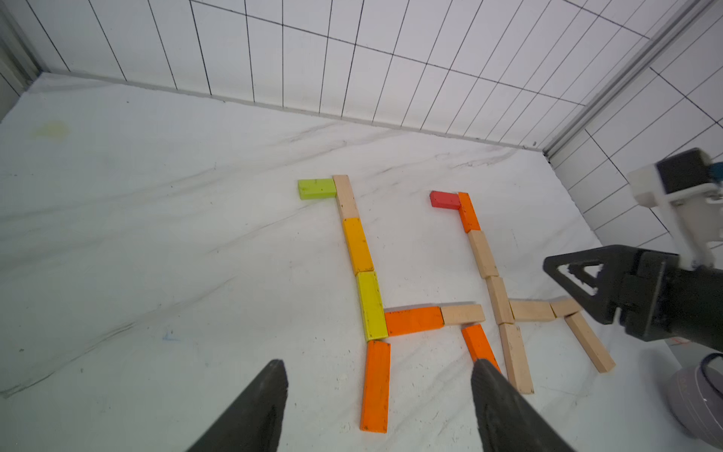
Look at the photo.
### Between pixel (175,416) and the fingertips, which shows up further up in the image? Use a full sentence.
In the image, the fingertips appear further up.

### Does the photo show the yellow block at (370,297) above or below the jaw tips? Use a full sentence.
In the photo, the yellow block at (370,297) is above the jaw tips.

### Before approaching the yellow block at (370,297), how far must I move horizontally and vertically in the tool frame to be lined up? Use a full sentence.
To center the yellow block at (370,297) on the tool axis, the gripper moves 0.5 cm left and 15.5 cm down.

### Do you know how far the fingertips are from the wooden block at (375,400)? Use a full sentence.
Measured at the fingertips, my distance to the wooden block at (375,400) is 24.2 cm.

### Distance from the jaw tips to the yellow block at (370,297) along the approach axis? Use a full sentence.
The axial distance from the jaws to the yellow block at (370,297) is 21.4 cm.

